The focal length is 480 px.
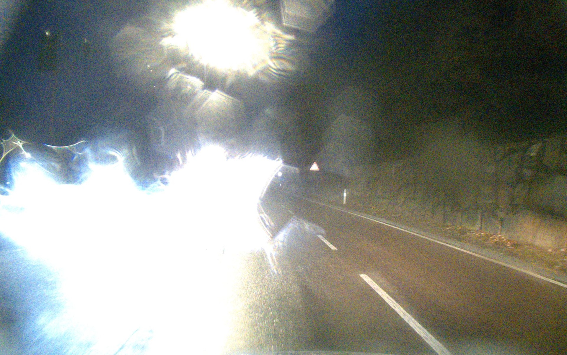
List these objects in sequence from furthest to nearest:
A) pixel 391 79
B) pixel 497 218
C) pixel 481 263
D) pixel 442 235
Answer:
1. pixel 391 79
2. pixel 442 235
3. pixel 497 218
4. pixel 481 263

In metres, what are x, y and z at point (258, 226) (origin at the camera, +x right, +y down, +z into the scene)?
(-1.04, 1.71, 16.55)

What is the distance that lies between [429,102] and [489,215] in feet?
53.7

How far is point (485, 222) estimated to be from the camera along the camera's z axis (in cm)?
1320

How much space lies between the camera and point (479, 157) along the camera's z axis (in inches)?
558

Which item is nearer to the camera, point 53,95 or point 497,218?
point 497,218

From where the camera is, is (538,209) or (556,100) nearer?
(538,209)

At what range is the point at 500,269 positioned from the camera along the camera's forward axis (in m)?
8.82

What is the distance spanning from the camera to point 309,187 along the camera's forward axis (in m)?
43.8

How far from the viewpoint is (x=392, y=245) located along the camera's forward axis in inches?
469

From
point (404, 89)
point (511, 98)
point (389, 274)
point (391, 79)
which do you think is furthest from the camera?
point (391, 79)

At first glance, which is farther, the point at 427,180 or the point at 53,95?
the point at 53,95

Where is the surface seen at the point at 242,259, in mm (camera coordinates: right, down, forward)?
(-909, 1601, 9455)

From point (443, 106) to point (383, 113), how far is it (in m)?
12.6

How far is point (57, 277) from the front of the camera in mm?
7753

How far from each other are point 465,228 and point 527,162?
3.10 meters

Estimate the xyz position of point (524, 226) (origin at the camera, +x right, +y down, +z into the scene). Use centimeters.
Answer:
(556, 115, 1121)

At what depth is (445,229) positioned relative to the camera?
1450 cm

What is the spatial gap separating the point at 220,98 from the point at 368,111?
15.5 m

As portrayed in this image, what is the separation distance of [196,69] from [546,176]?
18.1m

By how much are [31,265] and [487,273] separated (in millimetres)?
8315

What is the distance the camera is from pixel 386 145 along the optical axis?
1463 inches

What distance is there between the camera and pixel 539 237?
34.8 feet
